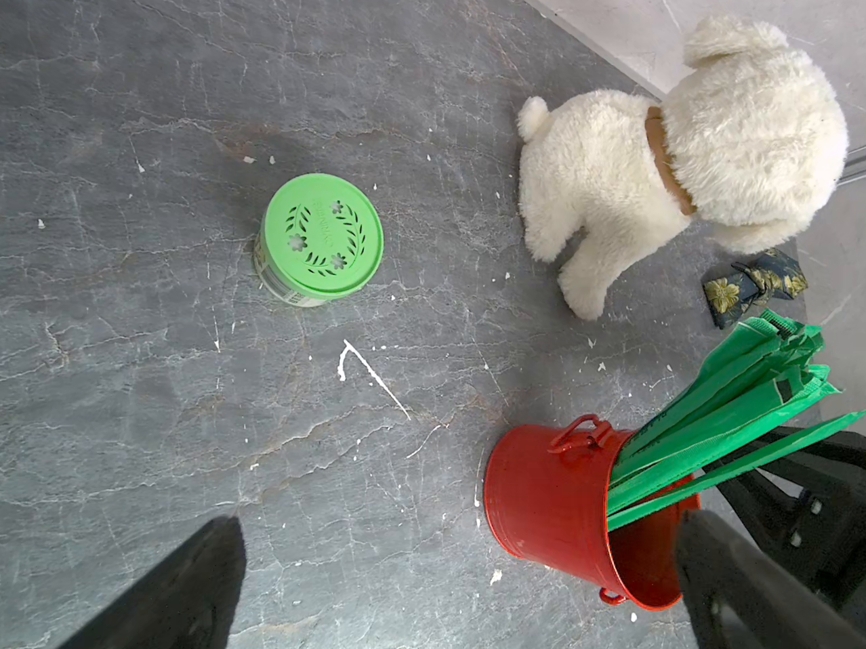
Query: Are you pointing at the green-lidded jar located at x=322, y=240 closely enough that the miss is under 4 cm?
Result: no
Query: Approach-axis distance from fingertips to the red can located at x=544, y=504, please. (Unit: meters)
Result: 0.135 m
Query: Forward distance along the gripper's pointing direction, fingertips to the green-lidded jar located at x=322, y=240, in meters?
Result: 0.176 m
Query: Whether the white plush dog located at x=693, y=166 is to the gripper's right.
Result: yes
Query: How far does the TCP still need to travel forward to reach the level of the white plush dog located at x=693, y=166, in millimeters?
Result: 262 mm
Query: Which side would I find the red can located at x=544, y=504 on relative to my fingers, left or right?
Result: right
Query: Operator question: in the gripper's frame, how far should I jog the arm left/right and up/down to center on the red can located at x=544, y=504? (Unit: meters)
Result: right: 0.052 m / down: 0.154 m
